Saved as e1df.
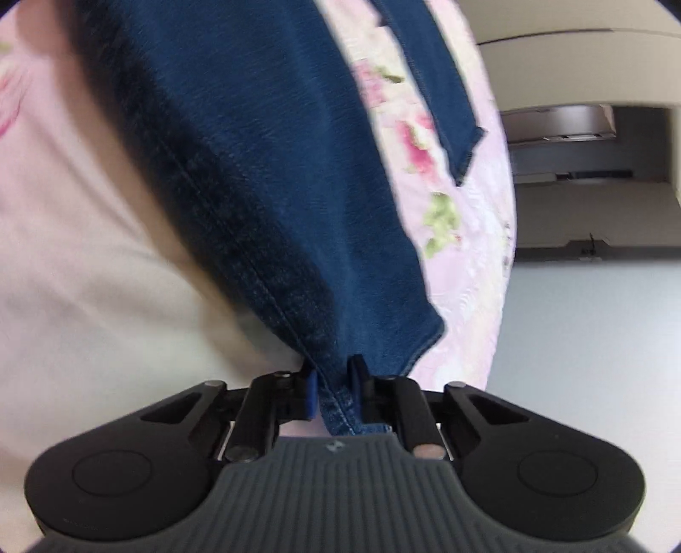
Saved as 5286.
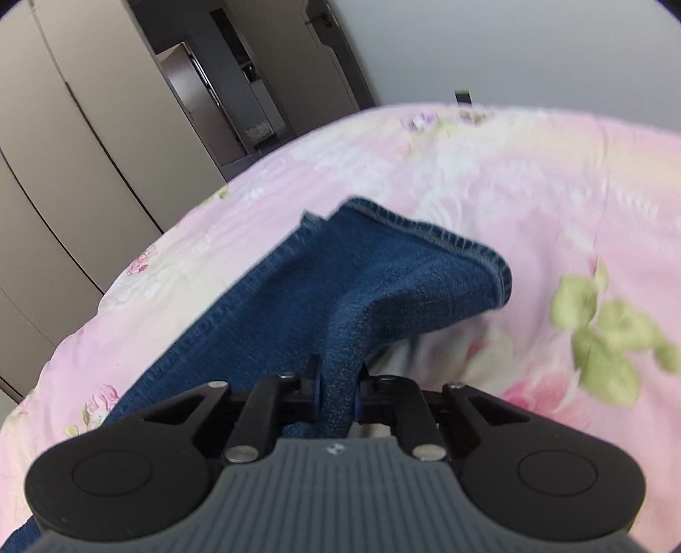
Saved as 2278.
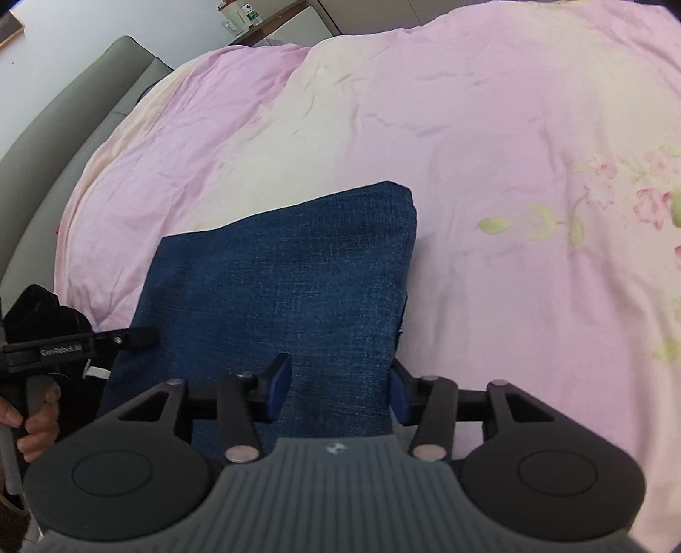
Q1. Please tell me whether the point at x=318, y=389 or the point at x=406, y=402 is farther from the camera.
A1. point at x=318, y=389

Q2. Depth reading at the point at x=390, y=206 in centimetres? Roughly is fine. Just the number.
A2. 18

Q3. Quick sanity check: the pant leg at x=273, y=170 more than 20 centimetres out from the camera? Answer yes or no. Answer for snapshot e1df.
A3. No

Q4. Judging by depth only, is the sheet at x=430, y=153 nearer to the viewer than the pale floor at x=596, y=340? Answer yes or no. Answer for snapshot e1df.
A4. Yes

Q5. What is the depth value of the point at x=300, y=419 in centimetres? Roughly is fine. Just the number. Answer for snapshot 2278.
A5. 14

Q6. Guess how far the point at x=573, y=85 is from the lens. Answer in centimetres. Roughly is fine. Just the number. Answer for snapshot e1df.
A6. 105

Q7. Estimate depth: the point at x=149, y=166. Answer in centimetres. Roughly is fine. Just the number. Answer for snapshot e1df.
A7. 10

